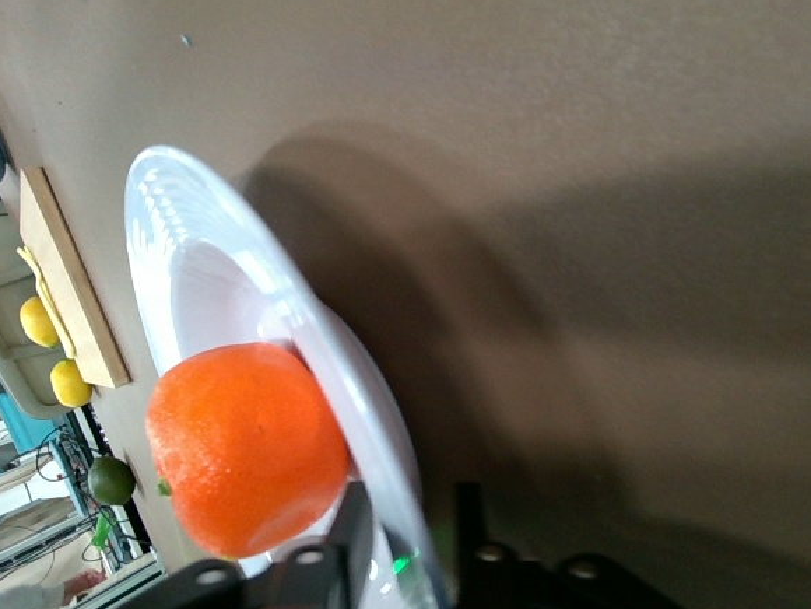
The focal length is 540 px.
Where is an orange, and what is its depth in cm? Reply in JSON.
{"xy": [246, 444], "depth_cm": 14.2}
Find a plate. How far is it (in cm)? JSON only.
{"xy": [216, 282], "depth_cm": 19.6}
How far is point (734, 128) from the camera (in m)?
0.079
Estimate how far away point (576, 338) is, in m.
0.112
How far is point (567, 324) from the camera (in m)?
0.113
